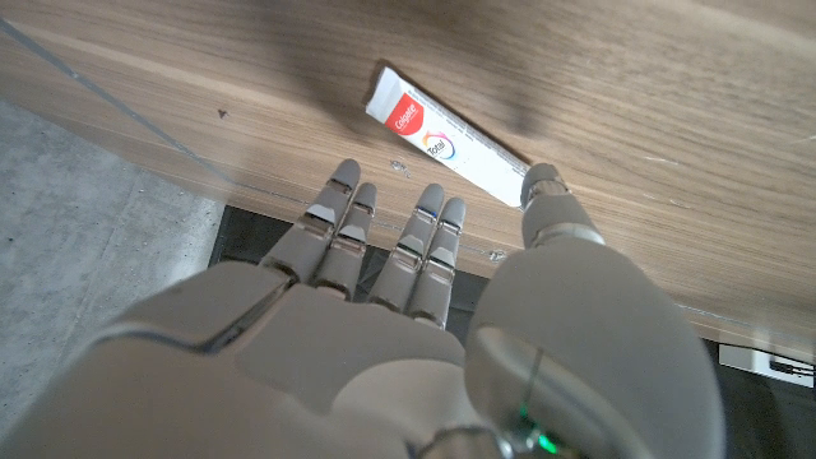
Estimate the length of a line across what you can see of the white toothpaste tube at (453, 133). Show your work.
Actual span ≈ 2.4 cm
Edges: (436, 158), (463, 120)
Span in the image = sqrt((463 - 436)^2 + (158 - 120)^2) = 47 px
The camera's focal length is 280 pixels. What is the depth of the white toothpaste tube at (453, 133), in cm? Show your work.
Distance from the camera = focal length * actual span / span in the image = 280 * 2.4 / 47 = 14.3 cm
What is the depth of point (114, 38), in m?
0.164
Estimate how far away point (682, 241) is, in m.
0.215
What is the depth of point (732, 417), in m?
0.668
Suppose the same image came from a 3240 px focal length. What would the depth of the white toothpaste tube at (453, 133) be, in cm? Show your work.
Distance from the camera = focal length * actual span / span in the image = 3240 * 2.4 / 47 = 165.4 cm
